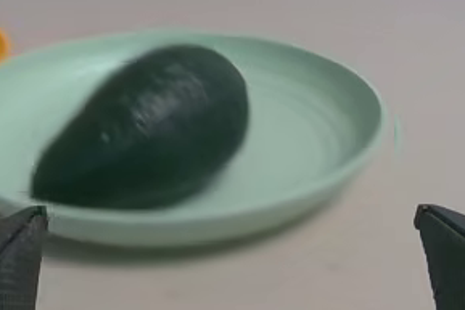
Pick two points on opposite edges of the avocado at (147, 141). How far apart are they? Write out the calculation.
True size ≈ 5.3 cm
Endpoints: (92, 94), (202, 188)
Apparent size = √((202 - 92)² + (188 - 94)²) = 145 px
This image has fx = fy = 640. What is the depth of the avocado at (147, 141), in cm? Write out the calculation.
Distance = focal length × true size / apparent size = 640 × 5.3 / 145 = 23.4 cm
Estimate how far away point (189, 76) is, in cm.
22.2
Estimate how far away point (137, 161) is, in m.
0.21
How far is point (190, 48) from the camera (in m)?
0.23
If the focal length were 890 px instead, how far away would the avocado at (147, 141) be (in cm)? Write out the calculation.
Distance = focal length × true size / apparent size = 890 × 5.3 / 145 = 32.5 cm
